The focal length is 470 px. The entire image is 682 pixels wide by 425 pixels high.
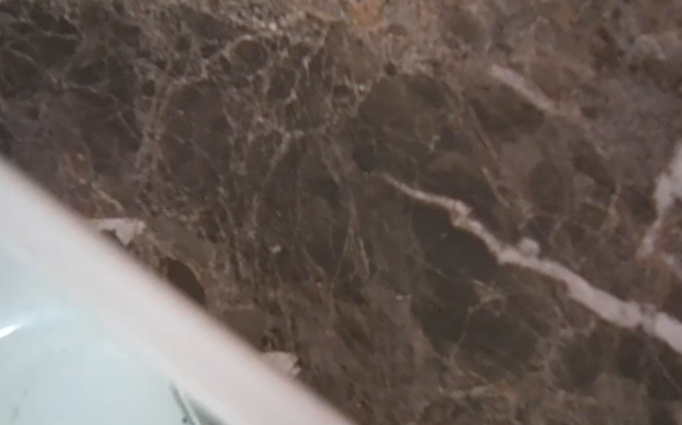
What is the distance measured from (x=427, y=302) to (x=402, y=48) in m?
0.057

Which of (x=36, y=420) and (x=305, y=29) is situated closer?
(x=36, y=420)

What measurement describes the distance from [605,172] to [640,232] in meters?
0.015

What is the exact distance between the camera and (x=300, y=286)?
0.106 meters

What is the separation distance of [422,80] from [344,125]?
21mm

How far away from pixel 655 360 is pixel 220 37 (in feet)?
0.401

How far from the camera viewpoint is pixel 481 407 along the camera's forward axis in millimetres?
99

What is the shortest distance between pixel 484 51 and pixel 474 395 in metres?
0.076

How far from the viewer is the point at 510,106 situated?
11.6cm

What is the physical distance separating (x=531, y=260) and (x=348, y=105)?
0.054 meters

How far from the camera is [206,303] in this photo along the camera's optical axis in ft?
0.344

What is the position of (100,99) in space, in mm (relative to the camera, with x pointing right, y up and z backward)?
(-57, 24, -116)

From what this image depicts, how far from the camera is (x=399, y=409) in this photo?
0.326 ft

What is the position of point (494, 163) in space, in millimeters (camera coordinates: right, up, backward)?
(36, 10, -112)

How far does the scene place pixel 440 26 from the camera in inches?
4.74

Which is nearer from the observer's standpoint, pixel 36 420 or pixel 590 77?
pixel 36 420

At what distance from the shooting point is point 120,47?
0.119 m

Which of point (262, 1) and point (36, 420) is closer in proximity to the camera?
point (36, 420)

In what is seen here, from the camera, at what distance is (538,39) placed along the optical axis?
11.9cm

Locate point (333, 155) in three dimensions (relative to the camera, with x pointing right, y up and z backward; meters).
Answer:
(-0.002, 0.012, -0.113)

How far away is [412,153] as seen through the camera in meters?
0.113
